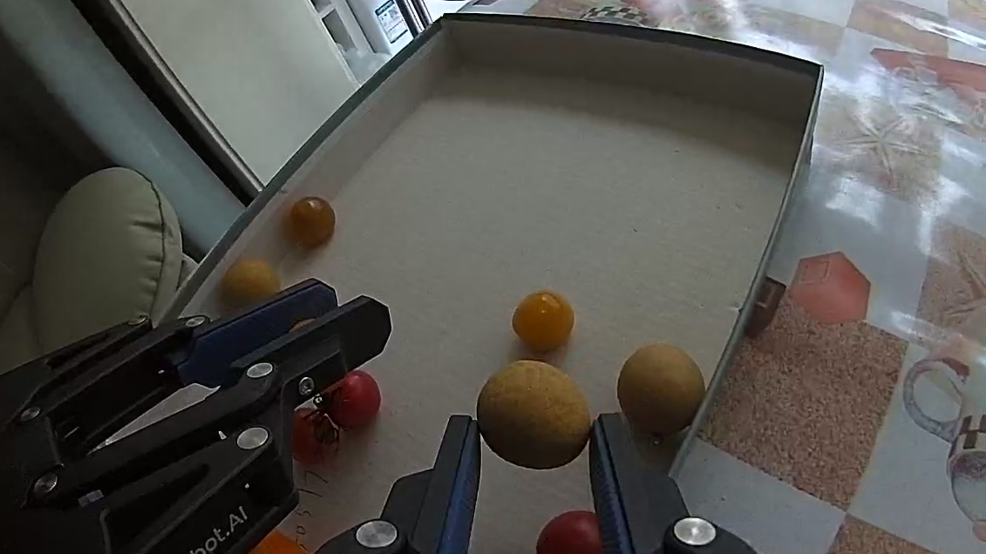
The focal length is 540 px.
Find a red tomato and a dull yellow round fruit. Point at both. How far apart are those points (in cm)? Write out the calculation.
Red tomato: pixel (571, 546), depth ~ 12.8 cm
Dull yellow round fruit: pixel (533, 412), depth ~ 11.4 cm
Difference across the image ~ 4.1 cm
Depth difference = 12.8 - 11.4 = 1.4 cm
Total distance = sqrt(difference across the image**2 + depth difference**2) = sqrt(4.1**2 + 1.4**2) = 4.3 cm
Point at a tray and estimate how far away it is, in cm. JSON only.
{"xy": [620, 168], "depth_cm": 22.1}
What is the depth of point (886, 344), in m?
0.15
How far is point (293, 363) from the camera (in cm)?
12.9
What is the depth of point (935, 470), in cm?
12.8
